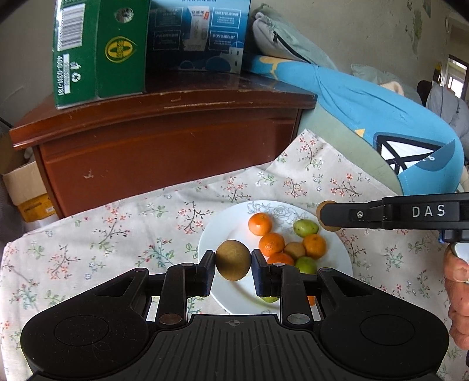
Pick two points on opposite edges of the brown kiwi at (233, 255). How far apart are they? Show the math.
Physical span ≈ 2.8 cm
Endpoints: (233, 240), (233, 281)
Span in pixels = 281 - 240 = 41 px
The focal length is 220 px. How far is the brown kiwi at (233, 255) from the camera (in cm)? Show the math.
Distance from the camera = focal length × physical span / span in pixels = 220 × 2.8 / 41 = 15.0 cm
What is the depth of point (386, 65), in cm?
91.7
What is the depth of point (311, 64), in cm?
36.9
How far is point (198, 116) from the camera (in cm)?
28.4
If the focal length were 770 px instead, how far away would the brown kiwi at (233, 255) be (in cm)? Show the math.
Distance from the camera = focal length × physical span / span in pixels = 770 × 2.8 / 41 = 52.6 cm
